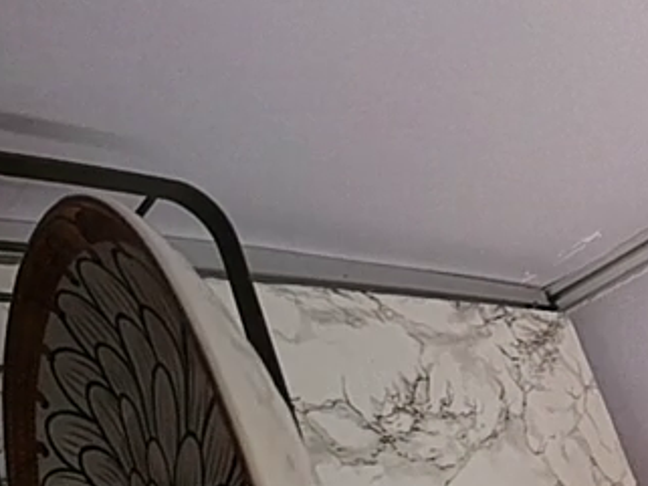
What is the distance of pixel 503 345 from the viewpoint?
59.0 cm

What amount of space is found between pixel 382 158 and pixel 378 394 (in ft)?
0.500

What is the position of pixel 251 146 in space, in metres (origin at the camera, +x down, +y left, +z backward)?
(-0.052, 0.038, -0.361)

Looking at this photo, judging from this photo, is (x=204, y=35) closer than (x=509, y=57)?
Yes

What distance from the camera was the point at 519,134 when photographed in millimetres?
438

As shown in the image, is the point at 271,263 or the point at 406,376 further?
the point at 406,376

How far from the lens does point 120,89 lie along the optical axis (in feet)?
0.955

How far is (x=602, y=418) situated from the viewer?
0.667 m

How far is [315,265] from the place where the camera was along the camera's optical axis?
0.468m

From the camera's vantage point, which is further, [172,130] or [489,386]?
[489,386]

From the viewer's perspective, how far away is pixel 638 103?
446 millimetres

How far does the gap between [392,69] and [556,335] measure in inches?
17.42

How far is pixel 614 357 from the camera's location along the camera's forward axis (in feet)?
2.404

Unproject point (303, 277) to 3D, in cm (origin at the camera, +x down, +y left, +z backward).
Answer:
(2.3, 1.3, -45.2)

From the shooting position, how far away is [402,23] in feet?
1.031

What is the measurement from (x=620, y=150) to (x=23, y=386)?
46.7cm

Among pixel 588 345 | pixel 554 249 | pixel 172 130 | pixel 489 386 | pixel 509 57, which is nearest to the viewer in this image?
pixel 172 130

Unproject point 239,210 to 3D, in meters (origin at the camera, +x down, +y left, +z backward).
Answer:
(-0.020, 0.051, -0.414)

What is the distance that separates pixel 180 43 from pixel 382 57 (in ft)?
0.336

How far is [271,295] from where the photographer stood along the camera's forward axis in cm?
42.0

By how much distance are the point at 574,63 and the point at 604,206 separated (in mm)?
253

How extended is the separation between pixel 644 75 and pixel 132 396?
39.3cm

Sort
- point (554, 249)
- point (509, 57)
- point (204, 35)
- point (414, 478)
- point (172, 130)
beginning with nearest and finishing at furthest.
1. point (204, 35)
2. point (172, 130)
3. point (509, 57)
4. point (414, 478)
5. point (554, 249)
